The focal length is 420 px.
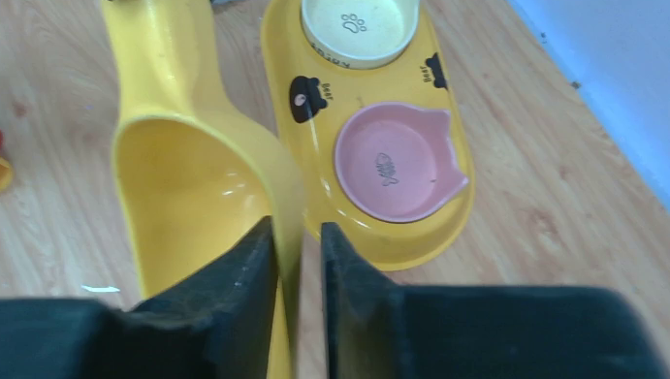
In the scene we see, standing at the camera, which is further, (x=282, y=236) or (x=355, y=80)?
(x=355, y=80)

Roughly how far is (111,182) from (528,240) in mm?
457

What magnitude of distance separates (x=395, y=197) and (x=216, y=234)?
0.994 ft

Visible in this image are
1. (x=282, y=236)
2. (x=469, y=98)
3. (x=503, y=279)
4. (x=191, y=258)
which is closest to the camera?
(x=282, y=236)

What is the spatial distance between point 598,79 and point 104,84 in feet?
1.969

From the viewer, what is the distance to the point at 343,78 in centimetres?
44.1

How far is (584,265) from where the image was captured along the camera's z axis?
484mm

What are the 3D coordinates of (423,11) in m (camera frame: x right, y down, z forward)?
(0.103, -0.210, 0.486)

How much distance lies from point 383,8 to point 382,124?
143 millimetres

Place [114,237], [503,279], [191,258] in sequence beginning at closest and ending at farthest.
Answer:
[191,258]
[114,237]
[503,279]

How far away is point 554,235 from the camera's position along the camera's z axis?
1.599ft

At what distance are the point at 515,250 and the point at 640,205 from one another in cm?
17.9

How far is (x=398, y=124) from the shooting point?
0.458 meters

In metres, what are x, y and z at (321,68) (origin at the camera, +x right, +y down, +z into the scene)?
(-0.015, -0.129, 0.440)

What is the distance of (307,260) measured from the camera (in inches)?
16.98

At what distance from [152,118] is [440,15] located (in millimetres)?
508

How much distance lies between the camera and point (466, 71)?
1.709 ft

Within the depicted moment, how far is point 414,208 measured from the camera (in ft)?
1.418

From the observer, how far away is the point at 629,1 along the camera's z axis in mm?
468

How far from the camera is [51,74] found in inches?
16.92

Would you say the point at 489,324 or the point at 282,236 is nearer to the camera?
the point at 489,324

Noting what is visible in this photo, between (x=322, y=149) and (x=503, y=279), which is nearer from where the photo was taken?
(x=322, y=149)

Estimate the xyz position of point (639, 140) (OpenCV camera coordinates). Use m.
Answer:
(0.381, -0.062, 0.534)
